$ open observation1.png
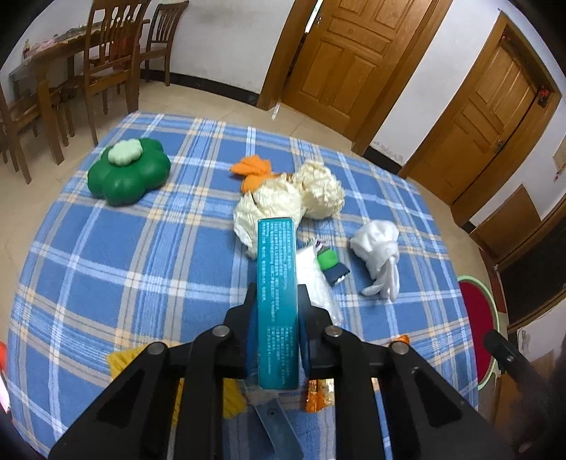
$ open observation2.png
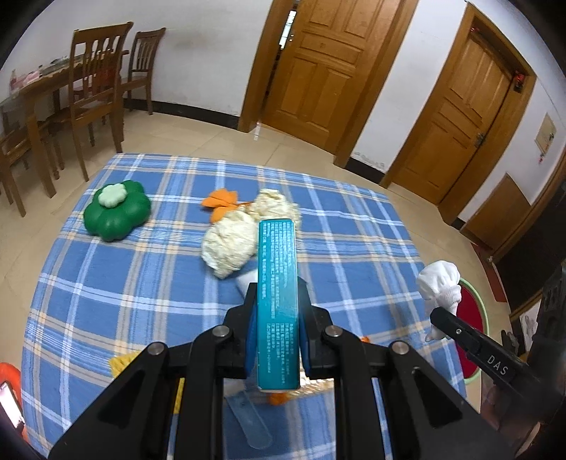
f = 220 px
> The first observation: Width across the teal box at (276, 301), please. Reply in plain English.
Something like 2.0 cm.
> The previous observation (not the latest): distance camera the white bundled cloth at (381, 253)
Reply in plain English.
About 18.5 cm.
